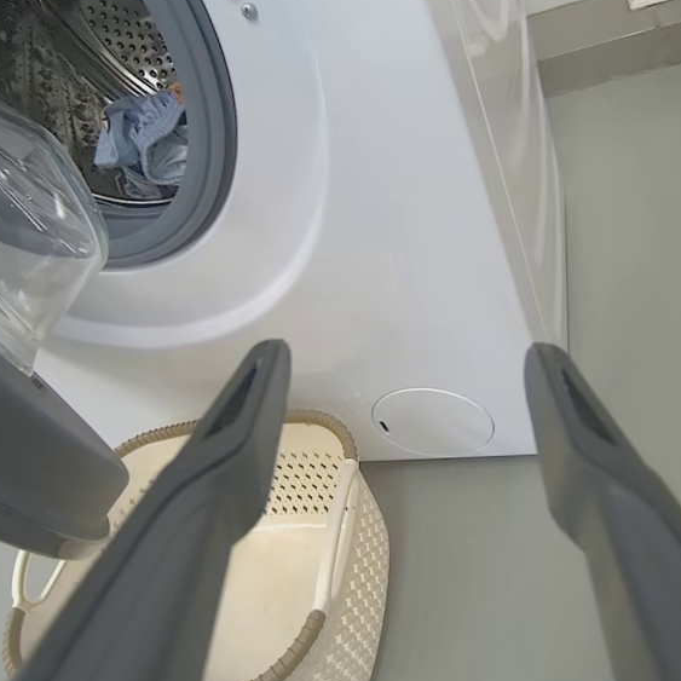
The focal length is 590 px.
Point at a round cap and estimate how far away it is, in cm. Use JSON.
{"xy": [431, 420], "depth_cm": 48.2}
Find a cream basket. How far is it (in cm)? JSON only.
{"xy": [293, 553], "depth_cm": 54.5}
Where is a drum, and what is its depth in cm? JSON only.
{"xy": [126, 30], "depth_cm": 62.6}
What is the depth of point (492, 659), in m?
0.402
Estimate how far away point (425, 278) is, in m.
0.384
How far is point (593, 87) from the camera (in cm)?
95.8
